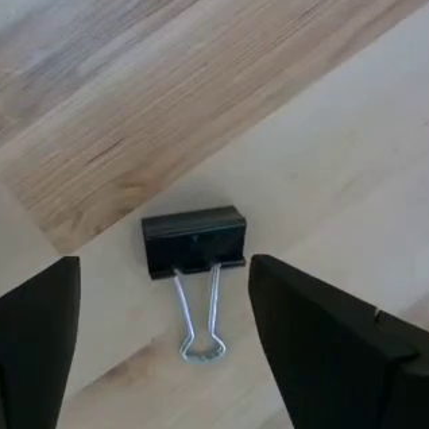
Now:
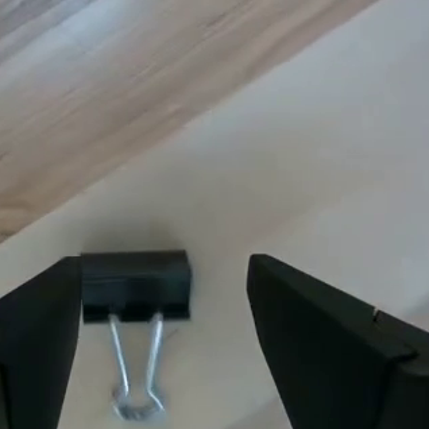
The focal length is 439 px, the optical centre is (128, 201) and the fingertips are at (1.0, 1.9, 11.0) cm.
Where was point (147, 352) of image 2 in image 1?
[209, 300]
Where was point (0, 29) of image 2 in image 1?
[118, 26]
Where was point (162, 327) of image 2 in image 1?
[220, 276]
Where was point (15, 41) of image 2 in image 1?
[131, 37]
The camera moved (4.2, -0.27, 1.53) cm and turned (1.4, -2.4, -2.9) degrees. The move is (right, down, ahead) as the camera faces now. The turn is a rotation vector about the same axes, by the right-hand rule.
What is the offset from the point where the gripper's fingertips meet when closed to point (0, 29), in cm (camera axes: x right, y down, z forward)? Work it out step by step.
Match in image 1: (118, 26)
Lens distortion: small
Corrected for the turn = (118, 26) rotated by (-1.4, 2.4, 2.9) degrees = (145, 38)
Shift in x = 145 - 0 = 145 px
Pixels from centre = 145 - 128 = 17 px
Depth = (focal length * move right - pixels from centre * move ahead) / shift = (439 * 4.2 - 17 * 1.53) / 145 = (1843.8 - 26.01) / 145 = 1817.79 / 145 = 12.5 cm
Right of the camera = (x - centre x) * depth / focal length = (0 - 128) * 12.5 / 439 = -3.6 cm
Down from the camera = (y - centre y) * depth / focal length = (29 - 201) * 12.5 / 439 = -4.9 cm
Offset = (right, down, depth) - fingertips = (-3.6, -4.9, 12.5) - (1.0, 1.9, 11.0) = (-4.6, -6.8, 1.5) cm
Is that point where the fingertips would close? no
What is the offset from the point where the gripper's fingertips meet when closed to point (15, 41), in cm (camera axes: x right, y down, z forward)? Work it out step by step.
Match in image 1: (131, 37)
Lens distortion: small
Corrected for the turn = (131, 37) rotated by (-1.4, 2.4, 2.9) degrees = (157, 50)
Shift in x = 157 - 15 = 142 px
Pixels from centre = 157 - 128 = 29 px
Depth = (focal length * move right - pixels from centre * move ahead) / shift = (439 * 4.2 - 29 * 1.53) / 142 = (1843.8 - 44.37) / 142 = 1799.43 / 142 = 12.7 cm
Right of the camera = (x - centre x) * depth / focal length = (15 - 128) * 12.7 / 439 = -3.3 cm
Down from the camera = (y - centre y) * depth / focal length = (41 - 201) * 12.7 / 439 = -4.6 cm
Offset = (right, down, depth) - fingertips = (-3.3, -4.6, 12.7) - (1.0, 1.9, 11.0) = (-4.3, -6.5, 1.7) cm
Is that point where the fingertips would close? no
